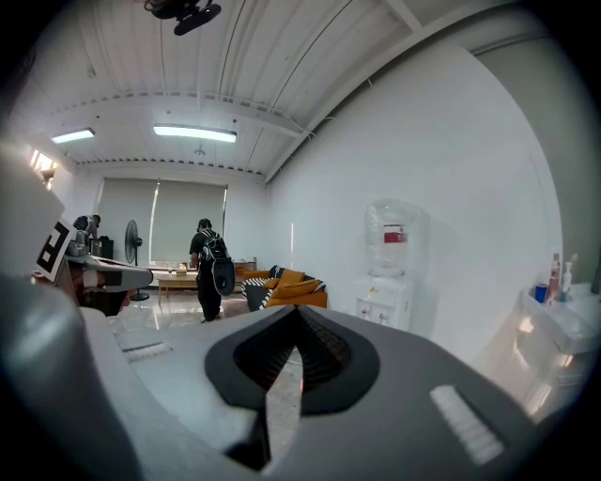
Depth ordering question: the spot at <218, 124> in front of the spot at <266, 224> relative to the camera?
yes

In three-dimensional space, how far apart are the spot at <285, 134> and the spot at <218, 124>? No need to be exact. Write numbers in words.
one hundred nineteen centimetres

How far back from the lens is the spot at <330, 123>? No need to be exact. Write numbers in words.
one hundred seventy-two centimetres

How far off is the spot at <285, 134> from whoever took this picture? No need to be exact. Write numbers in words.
two hundred thirty centimetres

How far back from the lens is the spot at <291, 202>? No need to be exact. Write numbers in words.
two hundred sixty-six centimetres

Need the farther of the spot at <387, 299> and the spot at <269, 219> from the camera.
the spot at <269, 219>

